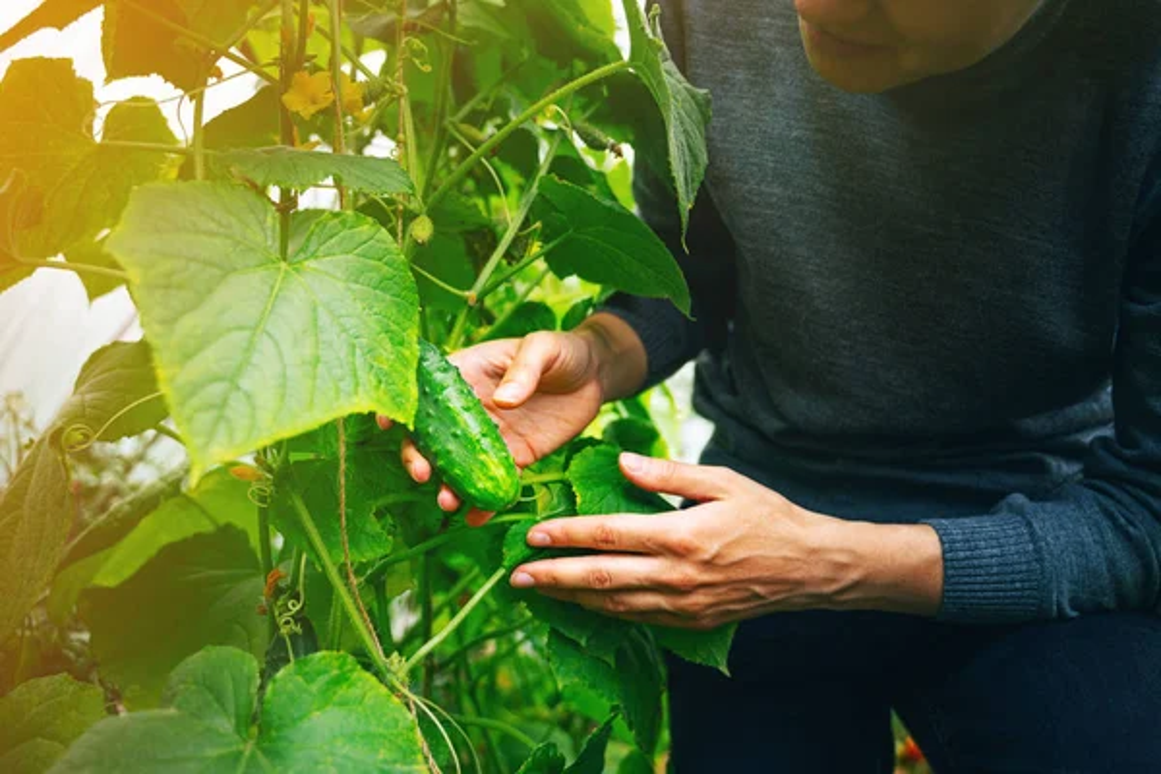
### Does the green cucumber lie farther from the camera than the spot at pixel (1100, 95)? Yes or no?
No

### camera-to-ribbed sweater cuff at (989, 569) minus camera-to-large green leaf at (267, 316)? Give it in meters. Number only.
0.287

### Say the depth of the spot at pixel (987, 304). Give it in meters. Number only.
1.007

### I want to know how far the spot at pixel (908, 413) is from the camera. Give it in meters. Number only.
1.051

### Depth of the spot at pixel (1065, 12) from the viewer? Give it in meters. Number only.
0.927

### I'm wondering how far the green cucumber at (461, 436) is from the large green leaf at (267, 316). Give it in meters. Number only.
0.175

